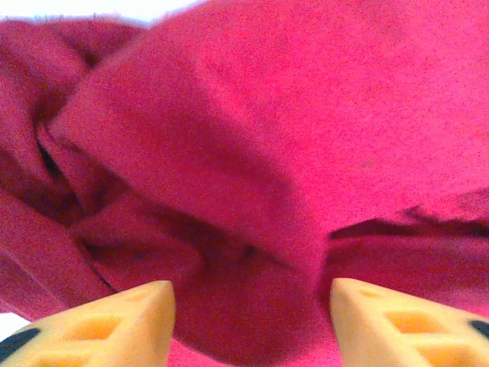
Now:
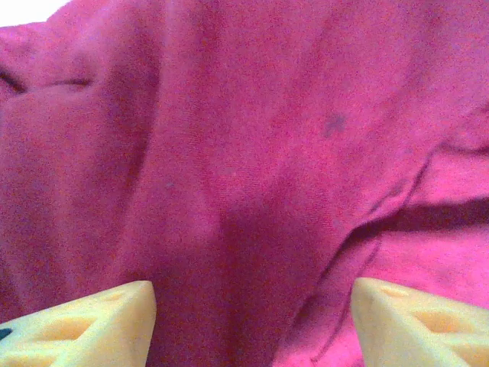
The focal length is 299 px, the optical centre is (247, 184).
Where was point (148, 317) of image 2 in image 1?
on the gripper
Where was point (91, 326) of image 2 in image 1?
on the gripper
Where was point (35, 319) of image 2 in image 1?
on the gripper
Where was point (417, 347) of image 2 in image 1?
on the gripper
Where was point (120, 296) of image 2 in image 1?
on the gripper
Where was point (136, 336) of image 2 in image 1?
on the gripper
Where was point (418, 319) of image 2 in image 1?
on the gripper
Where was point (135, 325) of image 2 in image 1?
on the gripper
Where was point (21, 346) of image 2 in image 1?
on the gripper
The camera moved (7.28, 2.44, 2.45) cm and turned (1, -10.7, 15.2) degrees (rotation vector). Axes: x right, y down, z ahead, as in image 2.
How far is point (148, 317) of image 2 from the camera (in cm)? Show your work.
Same point in image 1: it moves with the camera, so can't triangulate
Depth ~ 9.0 cm
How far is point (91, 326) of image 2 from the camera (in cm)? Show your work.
Same point in image 1: it moves with the camera, so can't triangulate
Depth ~ 6.7 cm
